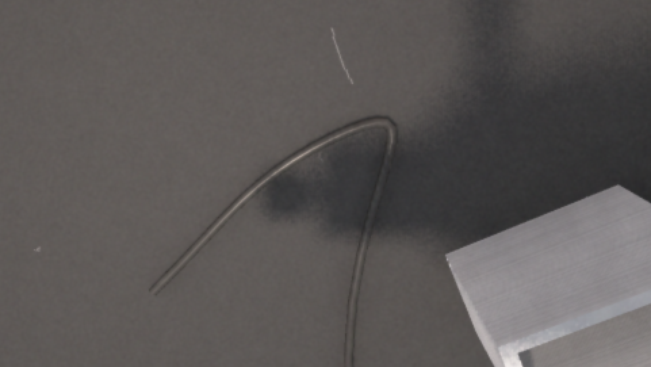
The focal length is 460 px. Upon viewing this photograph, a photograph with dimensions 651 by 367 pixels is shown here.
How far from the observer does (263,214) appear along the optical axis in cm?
26.2

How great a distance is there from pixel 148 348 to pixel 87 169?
0.122 m

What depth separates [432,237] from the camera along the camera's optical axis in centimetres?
27.3

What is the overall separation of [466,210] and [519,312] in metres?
0.068

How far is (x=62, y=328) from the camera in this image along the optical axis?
28.3cm

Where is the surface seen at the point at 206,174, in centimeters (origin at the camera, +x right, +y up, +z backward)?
(-6.6, 0.5, -25.1)

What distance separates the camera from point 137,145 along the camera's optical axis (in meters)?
0.243

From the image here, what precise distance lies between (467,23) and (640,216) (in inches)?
5.24

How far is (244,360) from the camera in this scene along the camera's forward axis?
0.984 feet

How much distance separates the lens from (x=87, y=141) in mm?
240

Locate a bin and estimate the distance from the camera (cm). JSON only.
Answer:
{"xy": [598, 282], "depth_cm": 21.3}

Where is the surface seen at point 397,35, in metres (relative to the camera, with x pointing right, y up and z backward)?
(0.036, 0.074, -0.229)

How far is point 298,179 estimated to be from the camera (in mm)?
255

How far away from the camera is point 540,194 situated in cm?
26.6
